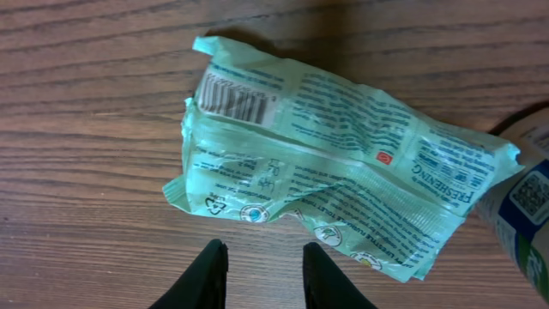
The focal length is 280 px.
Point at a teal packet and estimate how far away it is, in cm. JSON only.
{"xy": [307, 147], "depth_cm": 10.1}
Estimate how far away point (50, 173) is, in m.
0.152
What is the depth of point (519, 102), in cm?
10.9
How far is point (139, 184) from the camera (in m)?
0.150
